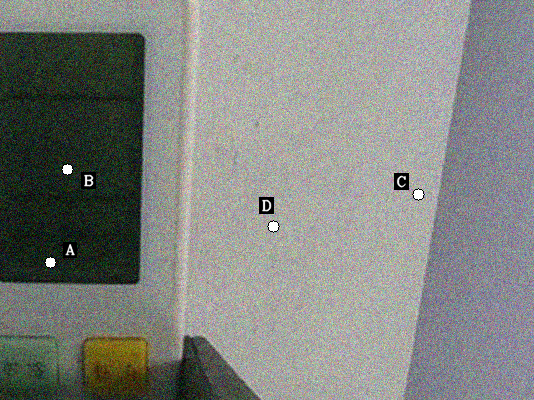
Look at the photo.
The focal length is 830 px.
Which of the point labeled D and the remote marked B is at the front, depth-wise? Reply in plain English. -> For the point labeled D versus the remote marked B, closer to the camera is the remote marked B.
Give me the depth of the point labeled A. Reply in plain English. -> The camera sees the point labeled A at a depth of 4.6 inches.
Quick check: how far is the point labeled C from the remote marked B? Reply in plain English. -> Measured in 3D, the distance from the point labeled C to the remote marked B is 25.3 inches.
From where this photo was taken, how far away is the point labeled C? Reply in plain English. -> From the lens, the point labeled C is about 29.0 inches away.
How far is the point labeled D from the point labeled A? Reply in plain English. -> The distance of the point labeled D from the point labeled A is about 16.8 inches.
